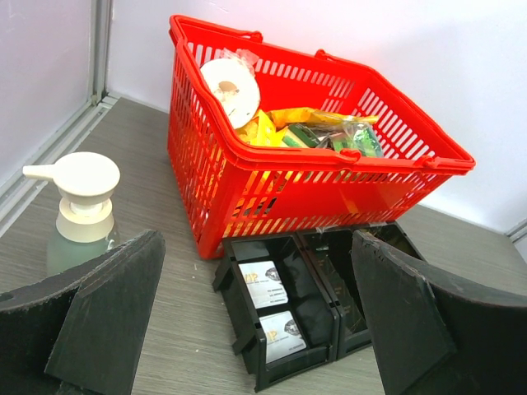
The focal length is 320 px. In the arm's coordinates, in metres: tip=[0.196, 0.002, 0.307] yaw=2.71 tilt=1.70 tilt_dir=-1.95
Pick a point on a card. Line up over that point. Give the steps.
Card: pixel (268, 292)
Spot straight below the gripper: below the picture
Error right in the picture ≈ 0.118 m
Error up in the picture ≈ 0.155 m
Picture right, in the arm's axes = (cos(yaw), sin(yaw)) = (cos(2.71), sin(2.71)) = (-0.908, 0.418)
Picture up, in the arm's axes = (-sin(yaw), cos(yaw)) = (-0.418, -0.908)
Move = error right × picture right + error up × picture up = 0.118 × (-0.908, 0.418) + 0.155 × (-0.418, -0.908) = (-0.172, -0.091) m
Target = tip + move = (0.196, 0.002) + (-0.172, -0.091) = (0.024, -0.089) m
Distance to move = √((-0.172)² + (-0.091)²) = 0.195 m
Lined up before moving (within 0.02 m)? 0.195 ≥ 0.02, so no
